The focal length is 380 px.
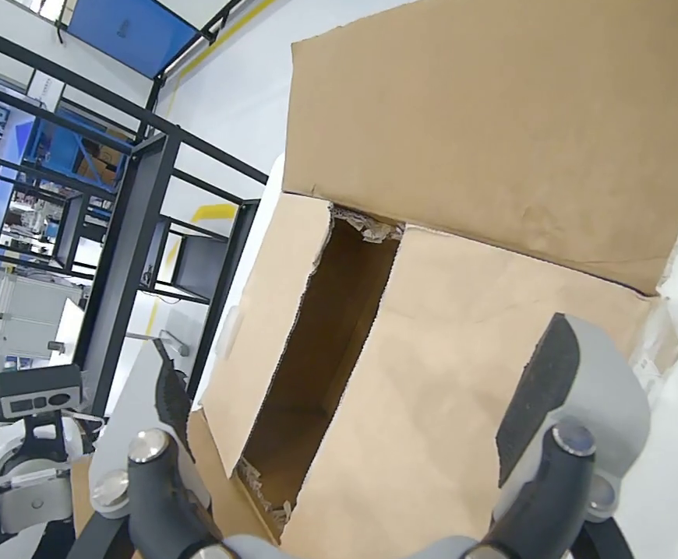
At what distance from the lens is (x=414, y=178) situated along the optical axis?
23.0 cm

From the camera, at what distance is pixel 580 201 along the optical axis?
5.96 inches

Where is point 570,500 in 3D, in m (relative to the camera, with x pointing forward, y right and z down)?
(0.060, 0.039, 0.038)

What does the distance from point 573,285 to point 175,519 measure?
162 mm

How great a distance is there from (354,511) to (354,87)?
277 mm

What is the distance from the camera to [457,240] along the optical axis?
205 millimetres

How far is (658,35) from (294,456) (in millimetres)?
377

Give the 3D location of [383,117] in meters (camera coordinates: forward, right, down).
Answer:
(0.251, 0.027, -0.106)

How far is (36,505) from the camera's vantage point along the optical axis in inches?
12.88

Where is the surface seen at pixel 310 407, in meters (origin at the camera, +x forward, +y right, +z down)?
(0.444, -0.037, 0.152)

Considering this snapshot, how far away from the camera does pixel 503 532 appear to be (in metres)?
0.059

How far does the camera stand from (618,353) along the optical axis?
80mm

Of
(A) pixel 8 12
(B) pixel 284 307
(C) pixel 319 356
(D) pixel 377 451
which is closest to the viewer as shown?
(D) pixel 377 451

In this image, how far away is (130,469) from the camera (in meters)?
0.077

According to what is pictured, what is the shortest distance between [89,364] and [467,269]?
0.877 meters

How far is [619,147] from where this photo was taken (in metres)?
0.139

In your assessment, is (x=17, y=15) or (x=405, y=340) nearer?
(x=405, y=340)

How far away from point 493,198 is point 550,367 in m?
0.121

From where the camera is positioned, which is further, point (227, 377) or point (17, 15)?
point (17, 15)

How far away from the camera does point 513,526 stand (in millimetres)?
59

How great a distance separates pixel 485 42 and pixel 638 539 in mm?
321

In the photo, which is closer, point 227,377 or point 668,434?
point 668,434

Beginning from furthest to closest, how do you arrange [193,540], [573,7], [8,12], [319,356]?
[8,12] → [319,356] → [573,7] → [193,540]
